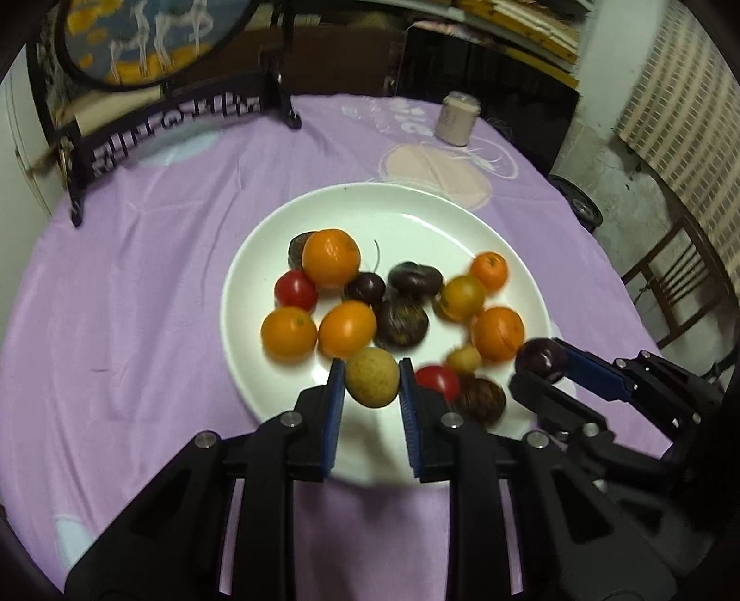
Question: Work out how far the plate at (416, 208) is from the camera's viewpoint. In m, please.
Answer: approx. 0.271 m

Question: closer one? the longan at (373, 383) / the surface at (247, 174)
Answer: the longan at (373, 383)

Question: What's the depth to the surface at (560, 273), in m?
Answer: approx. 0.287 m

Question: I'd like to know which is nearer the camera: the surface at (340, 450) or the surface at (338, 235).
Answer: the surface at (340, 450)

Question: Could you tell me how far apart the plate at (416, 208) and the longan at (373, 383) really are, in m?
Answer: approx. 0.208 m

Question: How far is the surface at (240, 232) from me, looking through this camera, in m?
Answer: approx. 0.245 m

Question: how far is it the surface at (240, 232) to the surface at (247, 174)
In m, please.
Answer: approx. 0.106 m

Question: What's the length of the vector from the surface at (560, 273) to the surface at (340, 450), in m?
Answer: approx. 0.306 m

